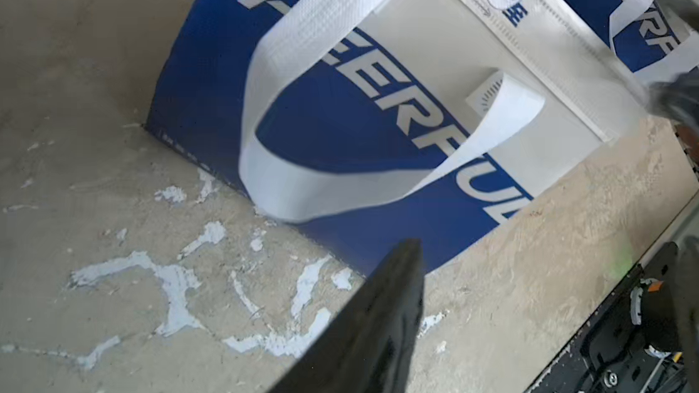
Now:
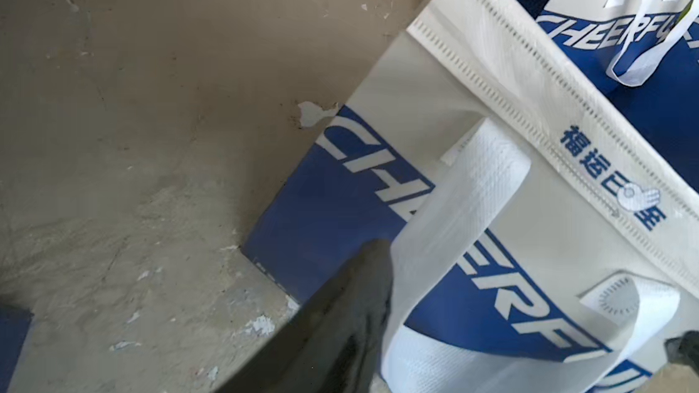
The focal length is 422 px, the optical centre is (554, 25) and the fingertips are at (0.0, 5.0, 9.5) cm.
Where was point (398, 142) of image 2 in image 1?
out of view
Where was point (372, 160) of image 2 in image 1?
out of view
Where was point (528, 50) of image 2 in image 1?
out of view
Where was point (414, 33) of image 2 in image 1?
out of view
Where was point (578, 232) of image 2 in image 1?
[458, 38]
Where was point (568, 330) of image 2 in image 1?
[458, 136]
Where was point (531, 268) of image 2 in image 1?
[426, 80]
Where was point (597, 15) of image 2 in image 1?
out of view
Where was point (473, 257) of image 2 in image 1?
[369, 76]
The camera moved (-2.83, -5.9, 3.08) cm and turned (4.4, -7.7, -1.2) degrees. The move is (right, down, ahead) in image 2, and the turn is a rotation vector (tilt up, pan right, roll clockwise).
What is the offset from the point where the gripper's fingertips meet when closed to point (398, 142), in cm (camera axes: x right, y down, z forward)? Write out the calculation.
Same point in image 1: out of view, so can't triangulate
Estimated depth: about 18.5 cm
Right of the camera: about -6.8 cm
Down from the camera: about 4.8 cm
From the fingertips = (right, down, depth) - fingertips = (-6.8, 4.8, 18.5) - (0.0, 5.0, 9.5) = (-6.8, -0.2, 9.0) cm
Would closing now pinch that exact spot? no
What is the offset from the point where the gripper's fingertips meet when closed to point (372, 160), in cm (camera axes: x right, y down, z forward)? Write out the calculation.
Same point in image 1: out of view, so can't triangulate
Estimated depth: about 19.2 cm
Right of the camera: about -8.3 cm
Down from the camera: about 5.8 cm
From the fingertips = (right, down, depth) - fingertips = (-8.3, 5.8, 19.2) - (0.0, 5.0, 9.5) = (-8.3, 0.8, 9.7) cm
Would closing now pinch that exact spot? no
